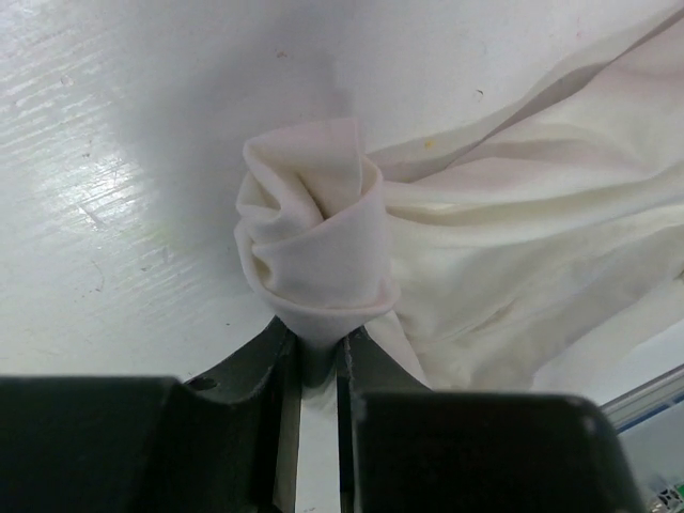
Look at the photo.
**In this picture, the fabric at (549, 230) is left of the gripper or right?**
In this image, the fabric at (549, 230) sits on the gripper's right.

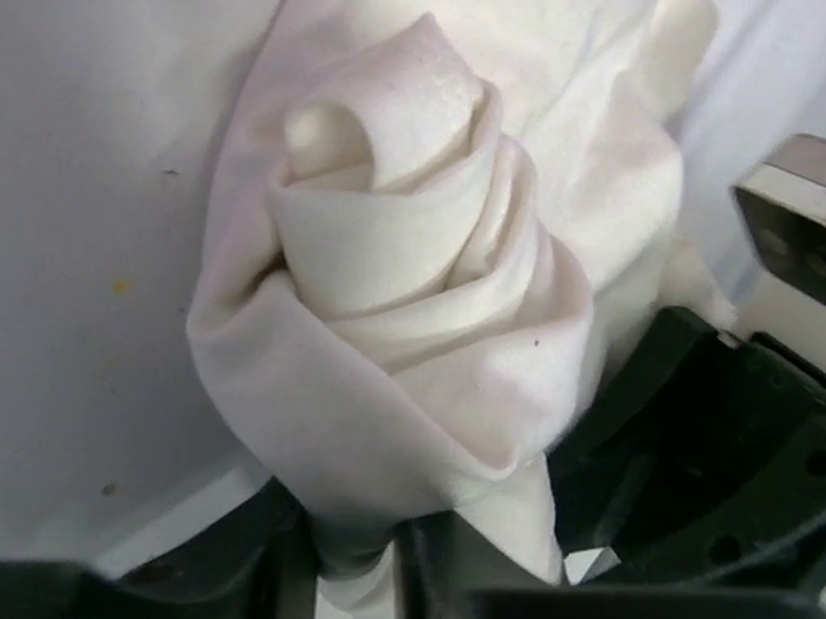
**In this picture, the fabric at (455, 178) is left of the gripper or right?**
In this image, the fabric at (455, 178) sits on the gripper's right.

